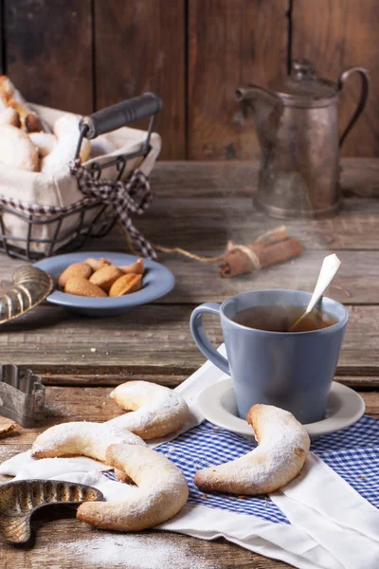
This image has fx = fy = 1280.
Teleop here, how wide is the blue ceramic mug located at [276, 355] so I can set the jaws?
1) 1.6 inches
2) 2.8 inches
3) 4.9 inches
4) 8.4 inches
3
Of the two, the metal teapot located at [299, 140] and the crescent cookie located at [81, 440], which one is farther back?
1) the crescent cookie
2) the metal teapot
2
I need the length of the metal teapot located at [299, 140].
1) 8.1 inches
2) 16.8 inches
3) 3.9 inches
1
